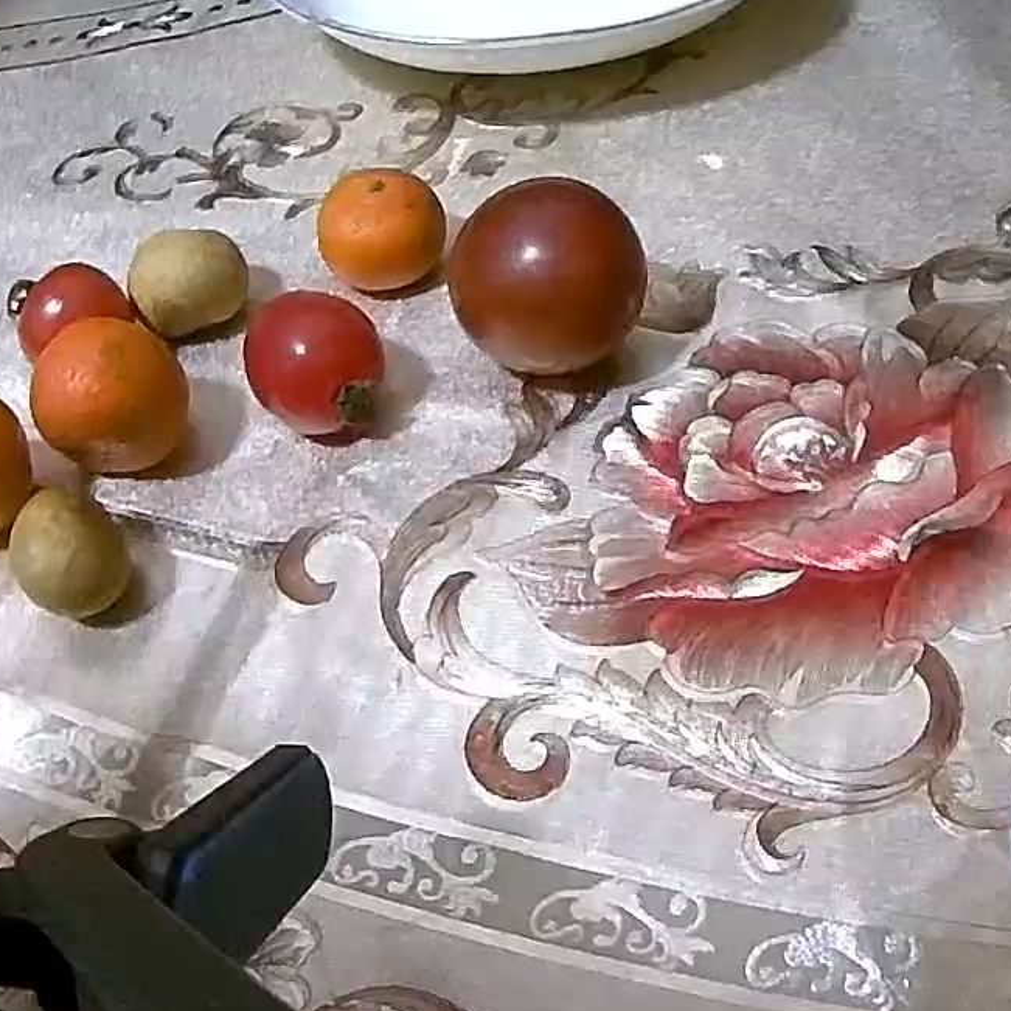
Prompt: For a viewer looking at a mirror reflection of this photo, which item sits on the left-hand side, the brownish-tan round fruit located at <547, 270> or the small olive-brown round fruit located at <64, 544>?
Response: the brownish-tan round fruit

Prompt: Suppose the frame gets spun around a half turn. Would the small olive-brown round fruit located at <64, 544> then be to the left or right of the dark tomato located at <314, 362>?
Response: right

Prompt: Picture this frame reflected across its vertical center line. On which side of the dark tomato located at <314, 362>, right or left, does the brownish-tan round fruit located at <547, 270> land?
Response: left

